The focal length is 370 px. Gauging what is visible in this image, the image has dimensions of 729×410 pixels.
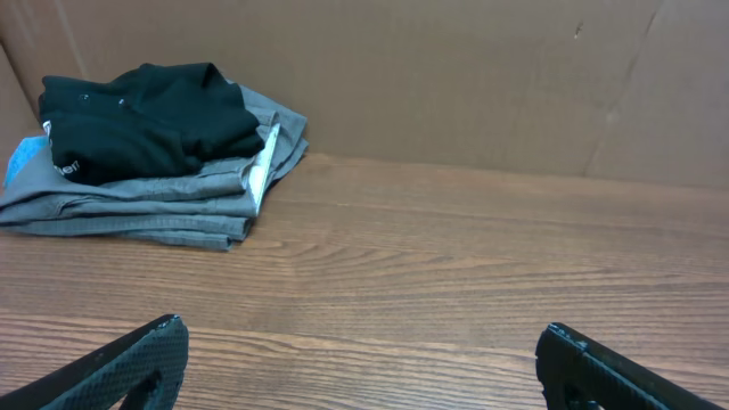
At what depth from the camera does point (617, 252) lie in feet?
1.433

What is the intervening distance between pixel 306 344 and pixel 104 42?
53.5cm

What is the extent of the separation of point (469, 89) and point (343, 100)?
0.627 ft

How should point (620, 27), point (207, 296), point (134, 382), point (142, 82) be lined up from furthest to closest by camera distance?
point (620, 27), point (142, 82), point (207, 296), point (134, 382)

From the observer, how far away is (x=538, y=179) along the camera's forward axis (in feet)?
1.969

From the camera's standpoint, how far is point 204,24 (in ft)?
1.681

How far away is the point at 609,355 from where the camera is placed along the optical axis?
7.3 centimetres

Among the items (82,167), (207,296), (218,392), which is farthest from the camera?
(82,167)

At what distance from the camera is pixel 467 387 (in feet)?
0.883

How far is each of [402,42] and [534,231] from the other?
1.026 feet

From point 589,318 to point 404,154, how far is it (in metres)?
0.360

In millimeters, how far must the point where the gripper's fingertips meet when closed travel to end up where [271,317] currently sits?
236

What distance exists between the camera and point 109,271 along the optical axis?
33.9 cm

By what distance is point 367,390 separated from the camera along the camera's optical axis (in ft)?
0.858

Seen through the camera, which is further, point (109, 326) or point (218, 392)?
point (109, 326)

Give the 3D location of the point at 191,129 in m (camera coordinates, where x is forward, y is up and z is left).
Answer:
(0.407, 0.085, 0.192)

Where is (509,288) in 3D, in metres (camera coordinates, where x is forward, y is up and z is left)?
(0.367, -0.082, -0.143)

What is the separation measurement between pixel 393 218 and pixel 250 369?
0.250 metres

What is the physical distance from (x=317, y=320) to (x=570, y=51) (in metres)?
0.506

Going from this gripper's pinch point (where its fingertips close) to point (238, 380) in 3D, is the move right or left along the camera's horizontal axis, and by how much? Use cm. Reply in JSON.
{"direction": "left", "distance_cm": 8.8}

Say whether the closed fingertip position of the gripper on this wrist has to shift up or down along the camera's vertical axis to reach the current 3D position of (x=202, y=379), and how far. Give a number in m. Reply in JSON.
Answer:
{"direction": "down", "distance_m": 0.088}

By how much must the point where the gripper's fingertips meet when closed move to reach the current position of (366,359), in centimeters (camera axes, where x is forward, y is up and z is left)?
(18.7, -8.3, -0.1)

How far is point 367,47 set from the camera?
52.5 centimetres

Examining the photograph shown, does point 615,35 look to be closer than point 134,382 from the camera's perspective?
No

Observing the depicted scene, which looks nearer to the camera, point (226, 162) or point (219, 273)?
point (219, 273)

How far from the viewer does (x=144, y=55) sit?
0.537 meters

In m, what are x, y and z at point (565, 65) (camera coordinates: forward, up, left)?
(0.534, 0.205, -0.291)
